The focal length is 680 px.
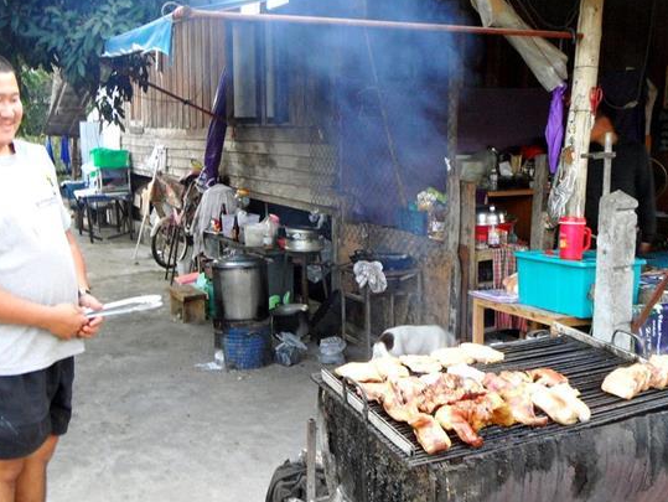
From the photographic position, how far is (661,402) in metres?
2.91

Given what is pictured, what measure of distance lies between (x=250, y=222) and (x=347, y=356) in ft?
8.41

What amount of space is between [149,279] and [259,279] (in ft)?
15.0

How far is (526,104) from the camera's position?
6.56 m

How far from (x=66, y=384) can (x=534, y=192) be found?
4.54 meters

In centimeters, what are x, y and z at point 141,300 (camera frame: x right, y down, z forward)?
(-85, 22, 296)

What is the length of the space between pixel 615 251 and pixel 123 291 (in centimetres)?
750

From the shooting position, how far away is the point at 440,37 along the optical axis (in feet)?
20.8

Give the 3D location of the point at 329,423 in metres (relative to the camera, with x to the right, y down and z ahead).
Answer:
(-0.02, 0.78, 3.06)

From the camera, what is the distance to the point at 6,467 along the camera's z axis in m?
2.97

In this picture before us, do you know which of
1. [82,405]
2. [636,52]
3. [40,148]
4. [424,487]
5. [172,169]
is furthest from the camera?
[172,169]

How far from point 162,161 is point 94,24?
23.4ft

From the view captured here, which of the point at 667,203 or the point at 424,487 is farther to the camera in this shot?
the point at 667,203

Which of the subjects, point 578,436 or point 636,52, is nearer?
point 578,436

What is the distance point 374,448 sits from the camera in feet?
8.61

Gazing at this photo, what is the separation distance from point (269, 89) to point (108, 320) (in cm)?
364

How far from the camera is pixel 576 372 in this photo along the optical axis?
329 cm

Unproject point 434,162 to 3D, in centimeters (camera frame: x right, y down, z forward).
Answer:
(100, -88, 678)

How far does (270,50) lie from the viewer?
8727mm

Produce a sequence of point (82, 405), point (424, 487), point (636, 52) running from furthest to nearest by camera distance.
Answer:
point (636, 52), point (82, 405), point (424, 487)

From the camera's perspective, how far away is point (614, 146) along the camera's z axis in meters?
5.76

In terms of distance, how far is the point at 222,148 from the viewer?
34.2 ft
